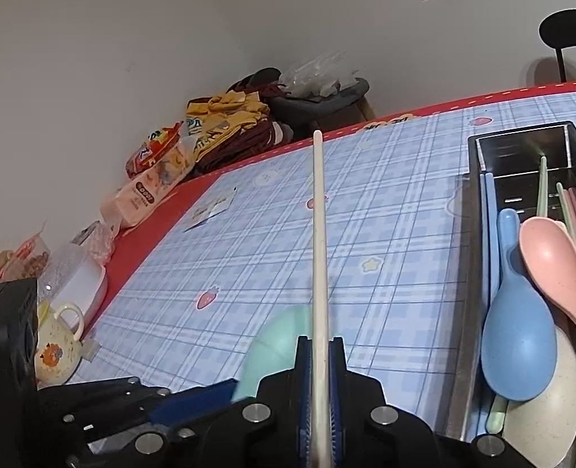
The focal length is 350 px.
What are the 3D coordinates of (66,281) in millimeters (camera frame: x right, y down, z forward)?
(-334, 64, 442)

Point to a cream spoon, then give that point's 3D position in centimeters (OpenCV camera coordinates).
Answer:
(546, 418), at (10.4, 7.4, 9.7)

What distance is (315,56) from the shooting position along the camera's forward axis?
3.870ft

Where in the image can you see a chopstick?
(320, 232)

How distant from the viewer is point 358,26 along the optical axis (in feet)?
3.417

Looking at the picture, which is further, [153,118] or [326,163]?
[153,118]

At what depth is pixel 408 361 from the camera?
17.8cm

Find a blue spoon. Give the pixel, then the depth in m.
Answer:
(512, 345), 0.117 m

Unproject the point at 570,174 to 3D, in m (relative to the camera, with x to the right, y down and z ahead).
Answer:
(0.230, -0.055, 0.213)

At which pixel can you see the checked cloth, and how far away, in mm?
[219,249], 423 mm

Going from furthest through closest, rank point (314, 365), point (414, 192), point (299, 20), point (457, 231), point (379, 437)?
point (299, 20), point (414, 192), point (457, 231), point (314, 365), point (379, 437)

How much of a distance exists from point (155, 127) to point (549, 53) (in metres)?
1.283

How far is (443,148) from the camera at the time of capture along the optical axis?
348mm

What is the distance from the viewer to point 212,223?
0.506 m

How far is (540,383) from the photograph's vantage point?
0.103m

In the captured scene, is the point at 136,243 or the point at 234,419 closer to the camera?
the point at 234,419

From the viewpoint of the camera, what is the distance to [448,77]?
3.345ft

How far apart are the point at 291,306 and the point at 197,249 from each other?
22.9 cm

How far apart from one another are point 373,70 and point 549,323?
1.205 meters

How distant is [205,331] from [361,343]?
0.156 m

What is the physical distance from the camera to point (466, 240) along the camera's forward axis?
22.6 cm
